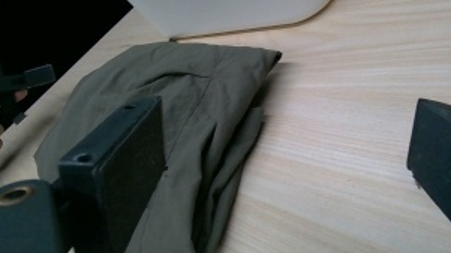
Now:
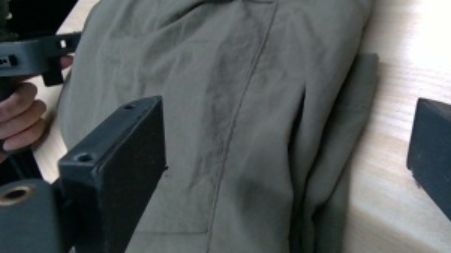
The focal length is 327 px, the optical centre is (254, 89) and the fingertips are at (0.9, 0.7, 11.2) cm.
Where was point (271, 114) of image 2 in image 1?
[196, 138]
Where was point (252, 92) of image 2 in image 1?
[188, 126]
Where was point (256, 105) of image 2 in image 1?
[189, 133]
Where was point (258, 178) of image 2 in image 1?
[182, 173]
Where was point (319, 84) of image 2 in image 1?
[224, 121]
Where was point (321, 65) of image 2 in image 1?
[226, 110]
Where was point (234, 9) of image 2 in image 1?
[185, 80]
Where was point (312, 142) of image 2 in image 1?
[216, 154]
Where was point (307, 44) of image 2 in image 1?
[221, 99]
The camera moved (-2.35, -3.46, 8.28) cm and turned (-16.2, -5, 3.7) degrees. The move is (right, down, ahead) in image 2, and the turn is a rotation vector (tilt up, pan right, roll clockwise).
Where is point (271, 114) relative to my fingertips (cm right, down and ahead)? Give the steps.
Match in image 1: (196, 138)
Lens distortion: small
With the camera's turn undone = (196, 138) rotated by (16.2, 5, -3.7) degrees = (226, 48)
Parallax in y = 48 - 114 = -66 px
Pixels from centre = 48 - 89 = -41 px
Depth = (focal length * move down - pixels from centre * move ahead) / parallax = (327 * (-3.46) - (-41) * 8.28) / (-66) = (-1131.42 - (-339.48)) / (-66) = -791.94 / (-66) = 12.0 cm
Right of the camera = (x - centre x) * depth / focal length = (271 - 254) * 12.0 / 327 = 0.6 cm
Down from the camera = (y - centre y) * depth / focal length = (114 - 89) * 12.0 / 327 = 0.9 cm
Offset = (right, down, depth) - fingertips = (0.6, 0.9, 12.0) - (0.9, 0.7, 11.2) = (-0.3, 0.2, 0.8) cm
If I closed now, would that point be between the fingertips? maybe
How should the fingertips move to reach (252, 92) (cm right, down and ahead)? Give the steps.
Match in image 1: (188, 126)
Lens distortion: small
With the camera's turn undone = (188, 126) rotated by (16.2, 5, -3.7) degrees = (217, 36)
Parallax in y = 36 - 92 = -56 px
Pixels from centre = 36 - 89 = -53 px
Depth = (focal length * move down - pixels from centre * move ahead) / parallax = (327 * (-3.46) - (-53) * 8.28) / (-56) = (-1131.42 - (-438.84)) / (-56) = -692.58 / (-56) = 12.4 cm
Right of the camera = (x - centre x) * depth / focal length = (252 - 254) * 12.4 / 327 = -0.1 cm
Down from the camera = (y - centre y) * depth / focal length = (92 - 89) * 12.4 / 327 = 0.1 cm
Offset = (right, down, depth) - fingertips = (-0.1, 0.1, 12.4) - (0.9, 0.7, 11.2) = (-1.0, -0.6, 1.2) cm
If I closed now, would that point be between the fingertips? maybe
